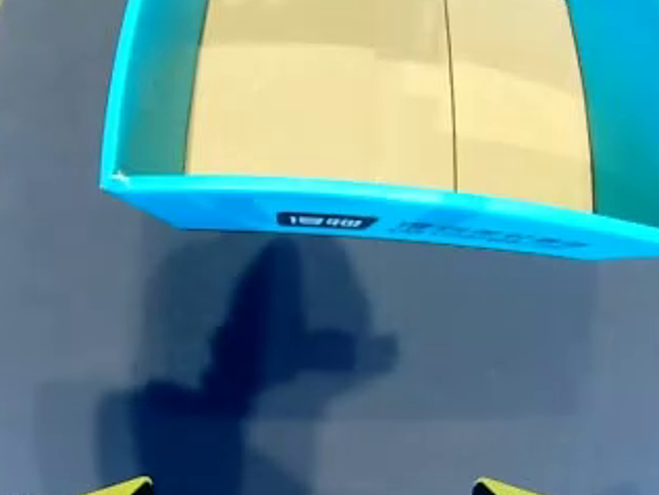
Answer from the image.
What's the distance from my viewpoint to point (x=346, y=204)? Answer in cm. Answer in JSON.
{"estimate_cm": 21.2}
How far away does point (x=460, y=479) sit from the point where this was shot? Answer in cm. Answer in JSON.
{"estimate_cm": 32.9}
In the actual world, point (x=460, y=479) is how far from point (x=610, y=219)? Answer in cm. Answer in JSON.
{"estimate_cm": 25.2}
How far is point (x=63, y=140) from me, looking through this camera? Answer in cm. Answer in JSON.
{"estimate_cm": 31.7}
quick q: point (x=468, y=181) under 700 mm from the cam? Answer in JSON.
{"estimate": true}
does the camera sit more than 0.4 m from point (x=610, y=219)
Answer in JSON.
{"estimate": false}
